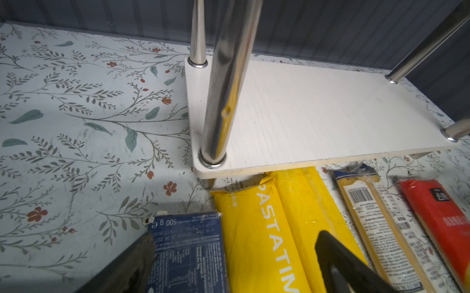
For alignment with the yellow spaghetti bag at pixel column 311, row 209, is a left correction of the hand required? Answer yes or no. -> No
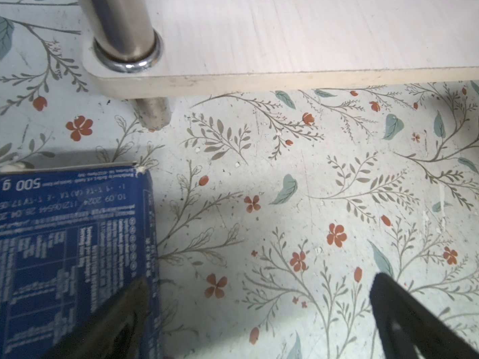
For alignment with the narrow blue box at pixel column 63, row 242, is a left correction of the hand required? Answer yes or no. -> Yes
